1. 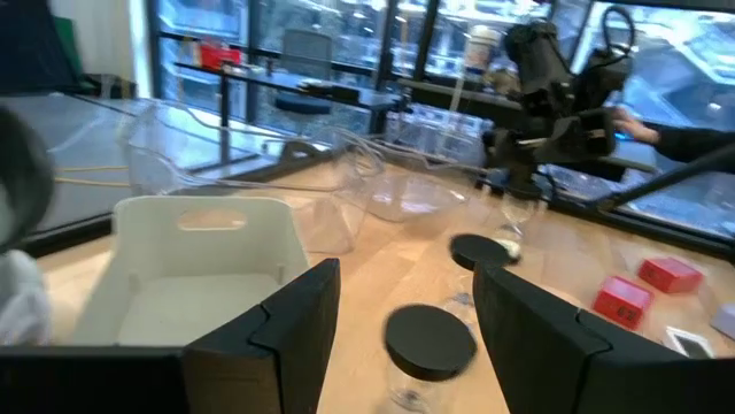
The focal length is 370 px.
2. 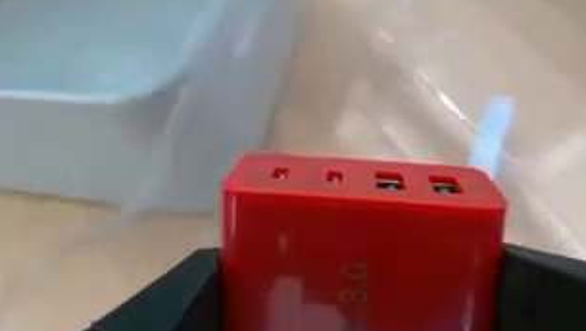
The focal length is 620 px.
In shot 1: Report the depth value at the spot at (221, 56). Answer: 2.46 m.
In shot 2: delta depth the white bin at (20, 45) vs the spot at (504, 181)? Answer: 0.10 m.
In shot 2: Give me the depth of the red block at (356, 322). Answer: 0.10 m.
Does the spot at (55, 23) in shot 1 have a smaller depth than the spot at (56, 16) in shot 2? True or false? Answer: False.
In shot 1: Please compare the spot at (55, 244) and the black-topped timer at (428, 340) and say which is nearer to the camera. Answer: The black-topped timer at (428, 340).
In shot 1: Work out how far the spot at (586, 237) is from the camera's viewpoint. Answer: 0.60 m.
